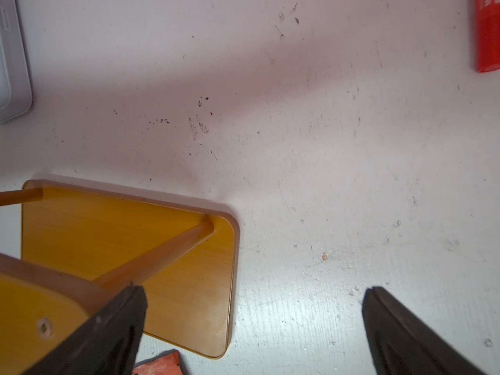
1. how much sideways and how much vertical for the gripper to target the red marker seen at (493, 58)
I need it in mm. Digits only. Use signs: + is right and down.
[+158, -82]
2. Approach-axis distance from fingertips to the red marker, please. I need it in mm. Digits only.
109
